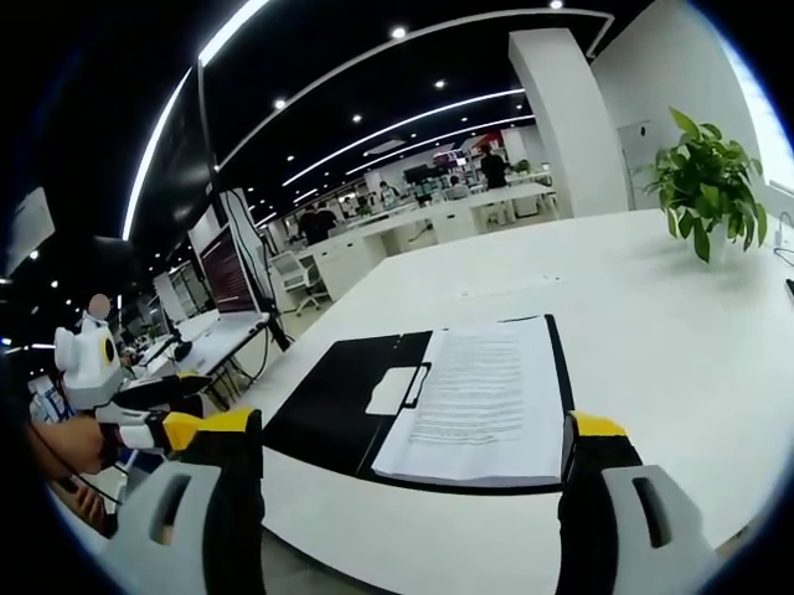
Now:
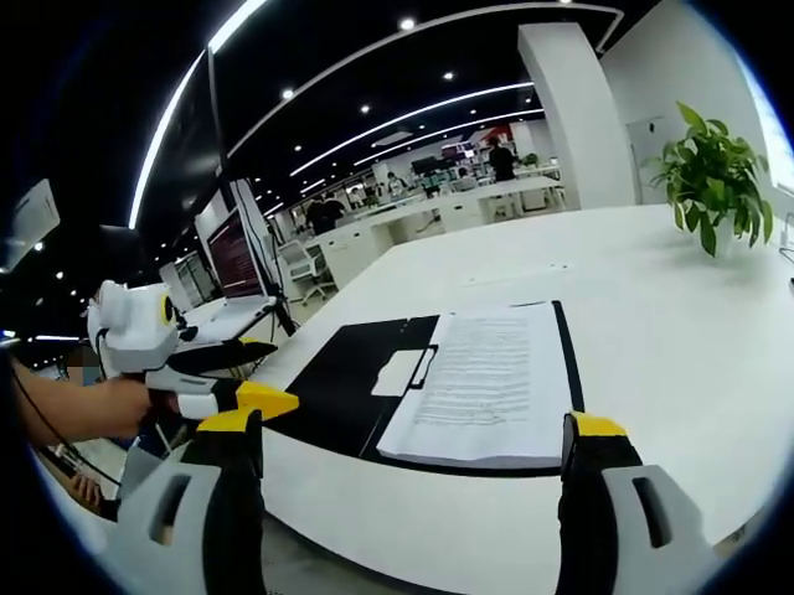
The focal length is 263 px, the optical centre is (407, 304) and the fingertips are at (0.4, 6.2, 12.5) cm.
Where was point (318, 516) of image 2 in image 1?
[314, 532]
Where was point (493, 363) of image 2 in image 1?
[486, 382]
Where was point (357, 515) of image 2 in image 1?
[354, 531]
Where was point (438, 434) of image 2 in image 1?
[432, 454]
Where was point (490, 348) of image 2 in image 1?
[483, 366]
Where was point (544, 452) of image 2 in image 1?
[537, 471]
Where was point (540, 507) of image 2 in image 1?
[535, 522]
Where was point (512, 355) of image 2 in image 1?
[505, 372]
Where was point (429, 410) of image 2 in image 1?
[423, 430]
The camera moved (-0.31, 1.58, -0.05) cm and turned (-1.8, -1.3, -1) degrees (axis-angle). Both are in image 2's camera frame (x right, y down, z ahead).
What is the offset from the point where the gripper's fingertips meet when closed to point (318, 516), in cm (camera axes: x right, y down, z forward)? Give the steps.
Same point in image 1: (314, 532)
Lens distortion: too large to triangulate
Depth ≈ 20.7 cm
Right of the camera ≈ -9.8 cm
Down from the camera ≈ 23.4 cm
From the fingertips = (right, down, depth) − fingertips = (-9.8, 23.4, 20.7) − (0.4, 6.2, 12.5) = (-10.2, 17.2, 8.2) cm
Between the fingers? no
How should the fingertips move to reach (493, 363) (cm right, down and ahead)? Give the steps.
Same point in image 1: (486, 382)
Lens distortion: too large to triangulate
Depth ≈ 33.6 cm
Right of the camera ≈ 11.6 cm
Down from the camera ≈ 8.0 cm
From the fingertips = (right, down, depth) − fingertips = (11.6, 8.0, 33.6) − (0.4, 6.2, 12.5) = (11.2, 1.8, 21.1) cm
Between the fingers? no
